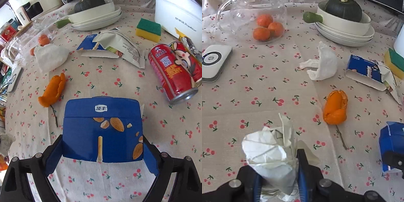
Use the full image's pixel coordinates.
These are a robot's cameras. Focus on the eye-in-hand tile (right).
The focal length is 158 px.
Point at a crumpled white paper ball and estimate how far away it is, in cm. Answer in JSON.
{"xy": [272, 155], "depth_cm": 8.9}
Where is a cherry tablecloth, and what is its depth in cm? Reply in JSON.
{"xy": [240, 96], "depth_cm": 24.4}
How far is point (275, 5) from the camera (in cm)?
29.0
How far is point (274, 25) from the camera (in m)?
0.324
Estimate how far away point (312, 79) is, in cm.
25.3
